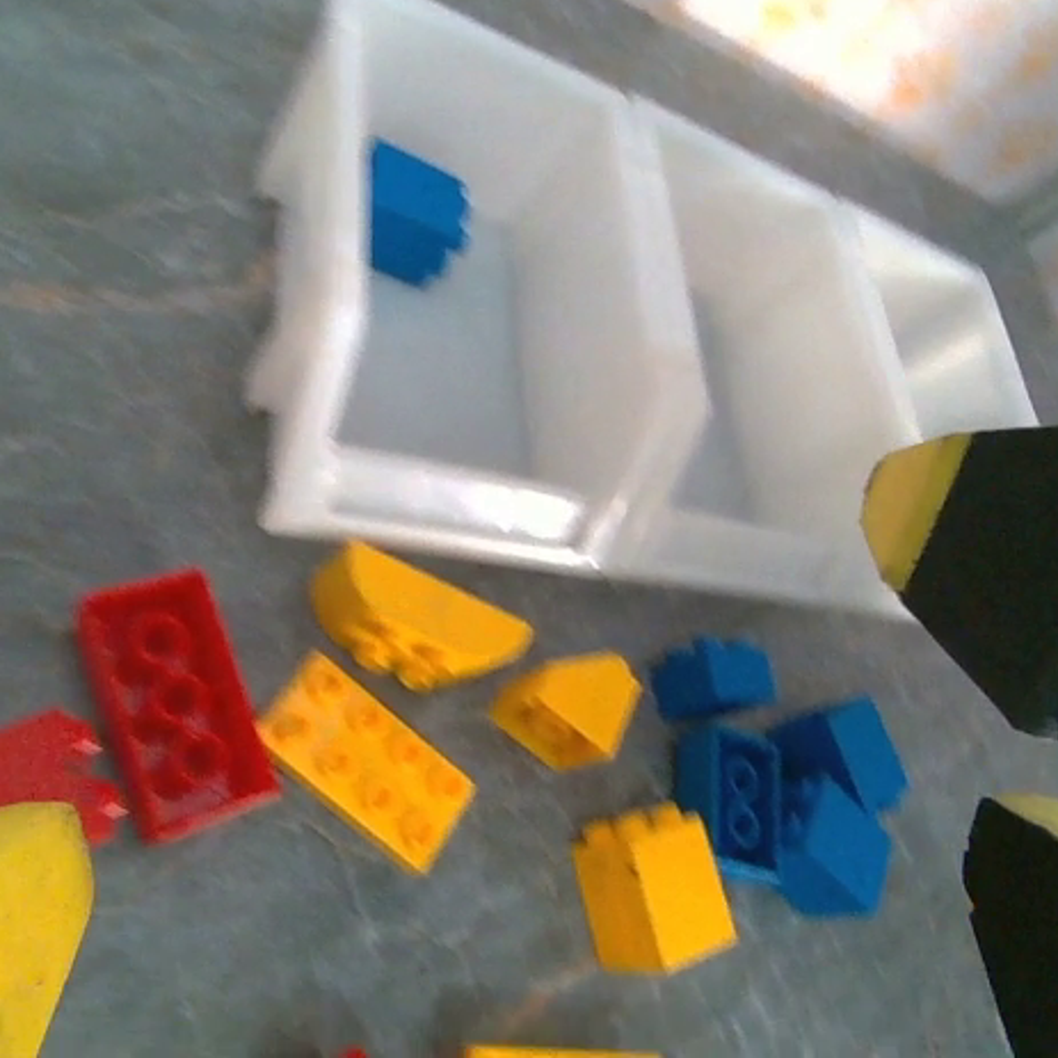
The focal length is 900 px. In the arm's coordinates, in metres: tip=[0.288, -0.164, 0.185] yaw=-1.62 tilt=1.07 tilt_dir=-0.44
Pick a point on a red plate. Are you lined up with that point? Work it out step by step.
Red plate: at (174, 707)
Where the gripper would land if lowered straight down: (134, 929)
Gap right in the picture ≈ -0.003 m
Gap up in the picture ≈ 0.051 m
Picture right, in the arm's axes = (cos(yaw), sin(yaw)) = (cos(-1.62), sin(-1.62)) = (-0.049, -0.999)
Picture up, in the arm's axes = (-sin(yaw), cos(yaw)) = (0.999, -0.049)
Move = gap right × picture right + gap up × picture up = -0.003 × (-0.049, -0.999) + 0.051 × (0.999, -0.049) = (0.051, 0.000) m
Target = tip + move = (0.288, -0.164) + (0.051, 0.000) = (0.339, -0.164) m
Length of the move = √(0.051² + 0.000²) = 0.051 m
Lined up (within 0.02 m)? 0.051 ≥ 0.02, so no
